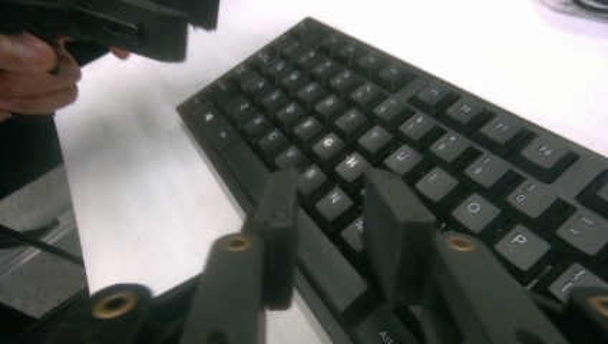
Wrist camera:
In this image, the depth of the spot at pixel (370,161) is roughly 6 in.
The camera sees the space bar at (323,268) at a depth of 5 in.
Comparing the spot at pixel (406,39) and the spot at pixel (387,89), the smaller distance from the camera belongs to the spot at pixel (387,89).
